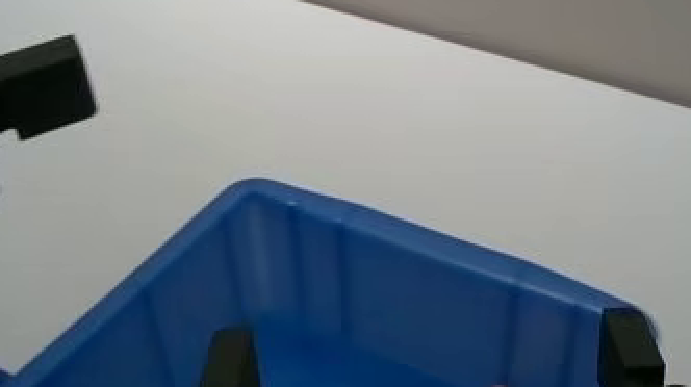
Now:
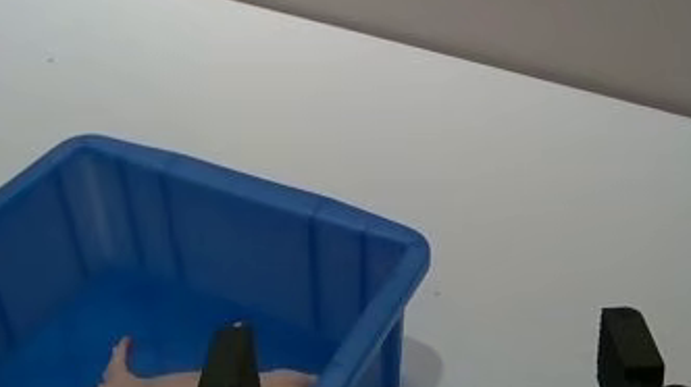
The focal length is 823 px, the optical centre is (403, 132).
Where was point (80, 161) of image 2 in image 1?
[247, 208]
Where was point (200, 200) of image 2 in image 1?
[382, 258]
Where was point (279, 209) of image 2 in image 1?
[477, 274]
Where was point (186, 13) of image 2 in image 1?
[316, 35]
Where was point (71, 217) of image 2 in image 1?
[236, 268]
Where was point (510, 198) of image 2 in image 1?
out of view
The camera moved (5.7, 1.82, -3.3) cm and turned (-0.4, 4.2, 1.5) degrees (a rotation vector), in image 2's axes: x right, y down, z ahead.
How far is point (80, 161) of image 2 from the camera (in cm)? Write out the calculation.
Match in image 1: (247, 208)
Lens distortion: small
With the camera's turn undone = (247, 208) rotated by (0.4, -4.2, -1.5) degrees = (186, 208)
Shift in x = 186 - 80 = 106 px
Pixels from centre = 186 - 403 = -217 px
Depth = (focal length * move right - pixels from centre * move ahead) / shift = (823 * 5.7 - (-217) * (-3.3)) / 106 = (4691.1 - 716.1) / 106 = 3975 / 106 = 37.5 cm
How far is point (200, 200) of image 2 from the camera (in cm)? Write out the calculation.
Match in image 1: (382, 258)
Lens distortion: small
With the camera's turn undone = (382, 258) rotated by (0.4, -4.2, -1.5) degrees = (325, 254)
Shift in x = 325 - 200 = 125 px
Pixels from centre = 325 - 403 = -78 px
Depth = (focal length * move right - pixels from centre * move ahead) / shift = (823 * 5.7 - (-78) * (-3.3)) / 125 = (4691.1 - 257.4) / 125 = 4433.7 / 125 = 35.5 cm
